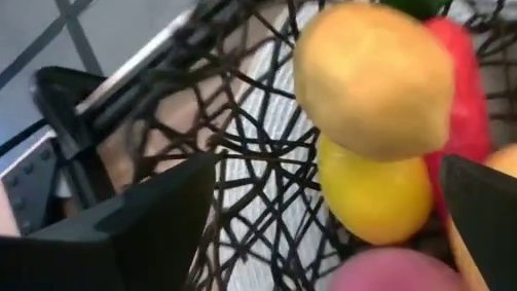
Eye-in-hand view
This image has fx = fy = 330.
Along the camera's viewing axis, the basket at (277, 245) is 228 millimeters out.
To reach the basket at (277, 245), the hand has to go left.
Aligning the fingers with the basket at (277, 245), as seen in the wrist camera, takes a vertical move of 110 millimeters down.
